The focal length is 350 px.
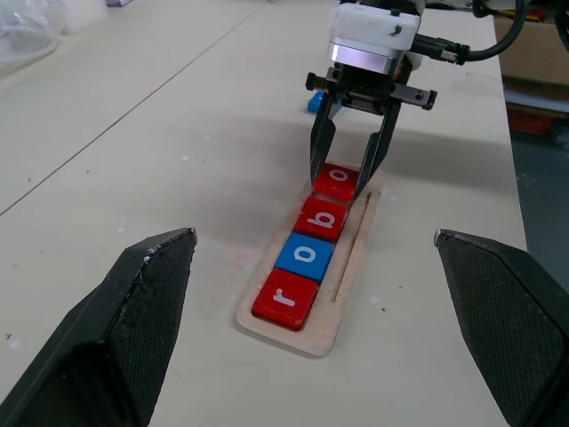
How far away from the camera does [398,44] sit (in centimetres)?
18.1

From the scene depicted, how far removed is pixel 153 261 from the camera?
0.073m

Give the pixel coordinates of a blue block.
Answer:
[313, 103]

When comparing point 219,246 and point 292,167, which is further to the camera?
point 292,167

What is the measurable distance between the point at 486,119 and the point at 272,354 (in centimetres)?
33.3

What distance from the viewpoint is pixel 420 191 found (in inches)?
11.05

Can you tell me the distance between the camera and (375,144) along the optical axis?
254 mm

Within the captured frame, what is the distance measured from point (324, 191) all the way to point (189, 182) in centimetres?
10.5

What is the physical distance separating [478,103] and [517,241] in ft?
0.678

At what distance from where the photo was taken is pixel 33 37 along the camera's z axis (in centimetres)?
41.2

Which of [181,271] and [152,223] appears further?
[152,223]

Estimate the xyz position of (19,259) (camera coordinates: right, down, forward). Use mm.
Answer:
(-169, 28, 224)

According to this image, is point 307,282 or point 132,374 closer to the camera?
point 132,374

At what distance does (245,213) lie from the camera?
0.833 feet

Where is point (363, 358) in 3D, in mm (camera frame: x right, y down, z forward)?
(43, 76, 186)

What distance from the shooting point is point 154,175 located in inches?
11.15

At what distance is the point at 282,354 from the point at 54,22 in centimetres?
51.0

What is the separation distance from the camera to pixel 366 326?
20.0 cm
